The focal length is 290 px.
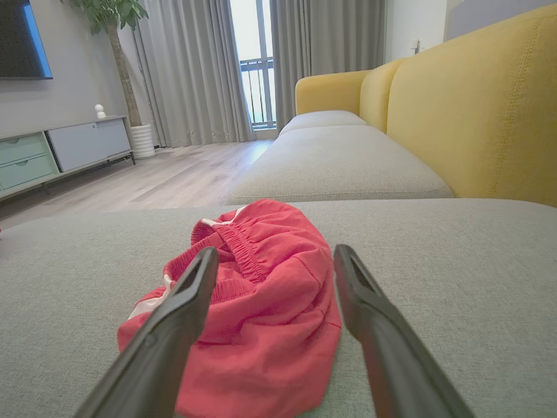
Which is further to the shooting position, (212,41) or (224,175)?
(212,41)

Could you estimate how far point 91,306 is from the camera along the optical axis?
0.901 feet

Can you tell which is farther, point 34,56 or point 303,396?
point 34,56

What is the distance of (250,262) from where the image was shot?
246 millimetres

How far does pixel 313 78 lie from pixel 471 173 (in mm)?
2436

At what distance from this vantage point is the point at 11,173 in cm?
181.8

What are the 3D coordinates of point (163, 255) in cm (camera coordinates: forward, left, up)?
(34.9, 14.3, -5.8)

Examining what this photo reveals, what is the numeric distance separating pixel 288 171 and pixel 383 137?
0.614 m

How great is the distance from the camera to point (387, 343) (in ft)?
0.215

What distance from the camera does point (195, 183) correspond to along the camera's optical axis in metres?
2.151

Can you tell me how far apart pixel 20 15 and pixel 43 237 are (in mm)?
2823

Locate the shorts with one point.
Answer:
(260, 302)

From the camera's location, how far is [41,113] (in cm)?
241.8

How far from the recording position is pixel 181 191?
198.1cm

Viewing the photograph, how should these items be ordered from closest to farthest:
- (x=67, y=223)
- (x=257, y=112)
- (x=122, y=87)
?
(x=67, y=223) → (x=122, y=87) → (x=257, y=112)

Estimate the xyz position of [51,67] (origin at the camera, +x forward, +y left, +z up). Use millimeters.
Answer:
(2525, 2024, 1263)

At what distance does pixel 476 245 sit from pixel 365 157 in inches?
21.89

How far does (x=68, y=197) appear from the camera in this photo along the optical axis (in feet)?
6.956
